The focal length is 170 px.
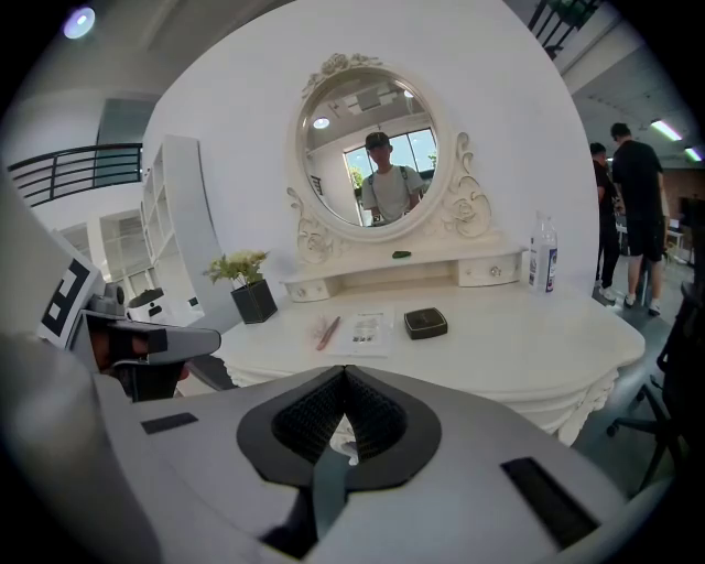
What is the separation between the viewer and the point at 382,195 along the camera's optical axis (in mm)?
504

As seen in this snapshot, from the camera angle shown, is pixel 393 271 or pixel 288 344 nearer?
pixel 288 344

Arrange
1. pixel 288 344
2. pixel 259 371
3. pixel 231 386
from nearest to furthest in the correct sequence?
1. pixel 259 371
2. pixel 288 344
3. pixel 231 386

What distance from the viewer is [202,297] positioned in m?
0.761

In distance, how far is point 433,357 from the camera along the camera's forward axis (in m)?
0.215

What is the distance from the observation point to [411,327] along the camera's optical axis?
0.866ft

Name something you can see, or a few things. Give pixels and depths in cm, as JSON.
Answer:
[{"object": "compact", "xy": [426, 323], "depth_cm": 26.1}]

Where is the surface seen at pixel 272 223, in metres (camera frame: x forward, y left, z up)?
(0.670, 0.342, 0.268)

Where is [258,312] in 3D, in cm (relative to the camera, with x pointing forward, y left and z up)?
(47.1, 28.3, -8.7)

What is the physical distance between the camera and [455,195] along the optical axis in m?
0.396

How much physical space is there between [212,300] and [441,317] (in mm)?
1118

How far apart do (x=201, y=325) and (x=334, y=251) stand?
0.863m

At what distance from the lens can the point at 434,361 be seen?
20.8 cm

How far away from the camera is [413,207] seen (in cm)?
46.5

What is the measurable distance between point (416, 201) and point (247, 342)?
0.634 meters

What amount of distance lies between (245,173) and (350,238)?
0.634 meters

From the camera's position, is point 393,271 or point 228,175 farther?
point 228,175

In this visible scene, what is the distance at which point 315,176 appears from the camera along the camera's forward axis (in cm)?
54.7
